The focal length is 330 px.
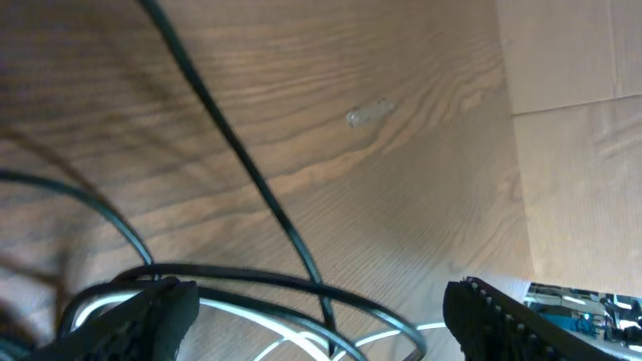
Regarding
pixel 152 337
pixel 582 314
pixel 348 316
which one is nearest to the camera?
pixel 152 337

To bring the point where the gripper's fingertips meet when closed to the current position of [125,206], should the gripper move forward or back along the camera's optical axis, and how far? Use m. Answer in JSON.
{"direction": "forward", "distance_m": 0.072}

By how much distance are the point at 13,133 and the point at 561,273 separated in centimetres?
92.2

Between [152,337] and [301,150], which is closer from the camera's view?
[152,337]

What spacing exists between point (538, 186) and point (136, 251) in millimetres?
777

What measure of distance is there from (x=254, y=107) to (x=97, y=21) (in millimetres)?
96

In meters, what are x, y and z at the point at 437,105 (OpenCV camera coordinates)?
(0.153, -0.100, 0.434)

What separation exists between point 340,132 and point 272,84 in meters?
0.08

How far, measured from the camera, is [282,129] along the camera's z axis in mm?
243

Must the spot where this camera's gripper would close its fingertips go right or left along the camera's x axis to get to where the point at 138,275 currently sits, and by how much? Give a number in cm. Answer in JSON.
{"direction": "left", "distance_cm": 9.5}

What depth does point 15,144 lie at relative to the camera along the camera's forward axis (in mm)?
138

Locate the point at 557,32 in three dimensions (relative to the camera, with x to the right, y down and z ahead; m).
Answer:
(0.435, -0.276, 0.600)

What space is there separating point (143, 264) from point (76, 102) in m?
0.09

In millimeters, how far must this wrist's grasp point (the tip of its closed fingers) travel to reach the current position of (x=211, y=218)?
126

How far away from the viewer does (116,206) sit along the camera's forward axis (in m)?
0.16

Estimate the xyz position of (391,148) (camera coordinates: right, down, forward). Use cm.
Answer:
(7.3, -3.4, 34.9)

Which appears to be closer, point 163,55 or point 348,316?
point 163,55

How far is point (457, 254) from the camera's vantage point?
465 millimetres

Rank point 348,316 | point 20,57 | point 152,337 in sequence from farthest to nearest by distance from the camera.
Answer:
point 348,316 > point 20,57 > point 152,337

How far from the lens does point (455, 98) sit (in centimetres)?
48.0

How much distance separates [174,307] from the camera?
0.09 meters

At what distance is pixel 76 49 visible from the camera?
0.15 metres

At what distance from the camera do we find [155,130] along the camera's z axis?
7.06 inches

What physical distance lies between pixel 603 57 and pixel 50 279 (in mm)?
793

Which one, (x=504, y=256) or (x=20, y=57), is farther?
(x=504, y=256)

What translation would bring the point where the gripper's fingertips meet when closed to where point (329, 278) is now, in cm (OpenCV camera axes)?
(0.6, 4.8, 17.9)

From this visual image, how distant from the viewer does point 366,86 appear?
0.32 m
